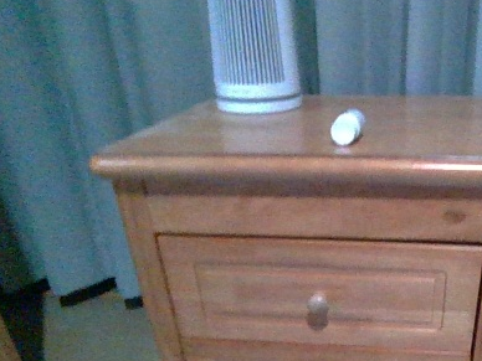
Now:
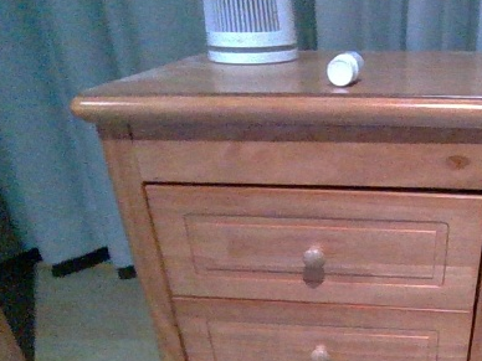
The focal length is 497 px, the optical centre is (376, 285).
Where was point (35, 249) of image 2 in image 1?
[44, 280]
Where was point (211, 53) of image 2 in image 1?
[219, 103]
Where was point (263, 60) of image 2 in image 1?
[269, 109]
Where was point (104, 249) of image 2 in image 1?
[112, 280]
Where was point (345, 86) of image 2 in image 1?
[348, 145]
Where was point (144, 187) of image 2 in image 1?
[156, 238]
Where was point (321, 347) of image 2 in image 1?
out of view
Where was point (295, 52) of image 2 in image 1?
[299, 100]
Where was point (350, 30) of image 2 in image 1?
[352, 73]
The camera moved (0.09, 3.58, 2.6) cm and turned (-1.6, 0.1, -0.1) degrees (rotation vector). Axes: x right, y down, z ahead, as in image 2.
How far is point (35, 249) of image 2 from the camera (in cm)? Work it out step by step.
Same point in image 1: (44, 280)
Lens distortion: too large to triangulate
Estimated depth ≈ 120.8 cm
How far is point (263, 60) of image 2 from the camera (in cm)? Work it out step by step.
Same point in image 1: (269, 109)
Lens distortion: small
Without the rotation = (269, 109) rotated by (1.6, -0.1, 0.1) degrees = (267, 93)
Disparity in y = 93 - 60 = 33 px
Pixels from centre = 93 - 285 = -192 px
Depth = (focal length · move down - pixels from centre · move ahead) / disparity = (497 · 3.58 - (-192) · 2.6) / 33 = (1779.26 - (-499.2)) / 33 = 2278.46 / 33 = 69.0 cm
